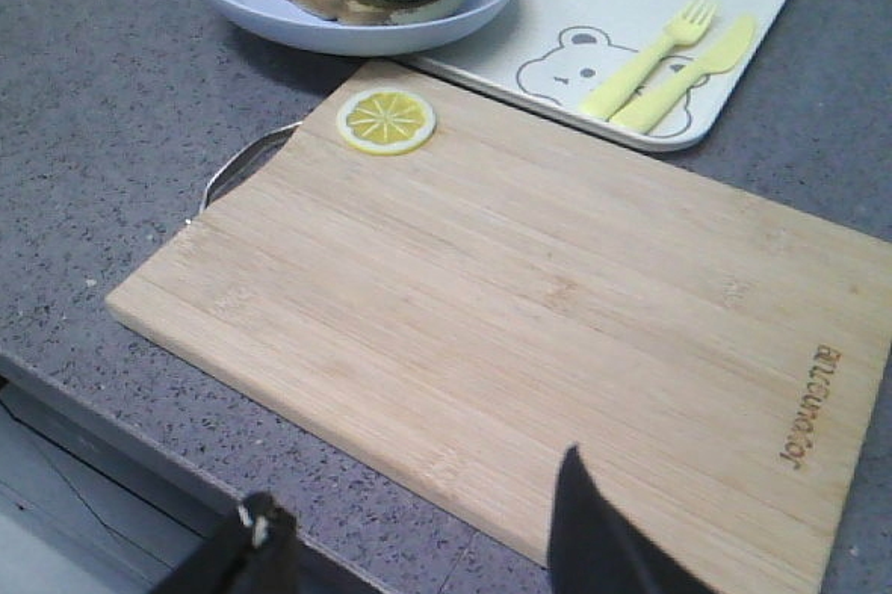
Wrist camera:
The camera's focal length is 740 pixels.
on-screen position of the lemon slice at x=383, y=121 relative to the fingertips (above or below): above
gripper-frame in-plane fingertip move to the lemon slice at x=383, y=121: left 1.8 centimeters; up 3.6 centimeters
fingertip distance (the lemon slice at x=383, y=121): 35.4 centimeters
